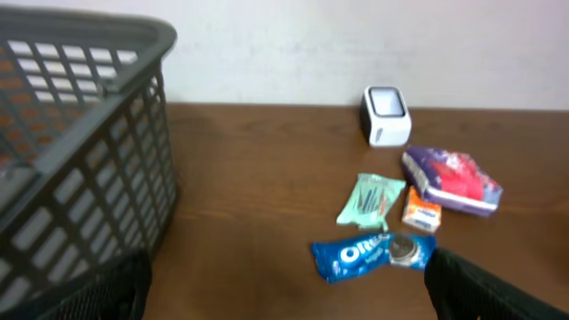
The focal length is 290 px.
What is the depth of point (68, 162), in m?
0.184
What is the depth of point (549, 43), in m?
0.658
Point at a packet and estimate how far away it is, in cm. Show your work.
Position in the image: (376, 191)
Opposite edges: (350, 195), (389, 209)
Span in the image = sqrt((389 - 350)^2 + (209 - 195)^2) = 41 px
Real span: about 6.7 cm
Depth = focal length * real span / span in the image = 290 * 6.7 / 41 = 47.4 cm
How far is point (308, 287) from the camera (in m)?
0.400
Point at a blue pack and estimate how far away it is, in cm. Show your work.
Position in the image: (347, 258)
Opposite edges: (315, 263), (435, 246)
Span in the image = sqrt((435 - 315)^2 + (263 - 246)^2) = 121 px
Real span: about 18.4 cm
Depth = focal length * real span / span in the image = 290 * 18.4 / 121 = 44.1 cm
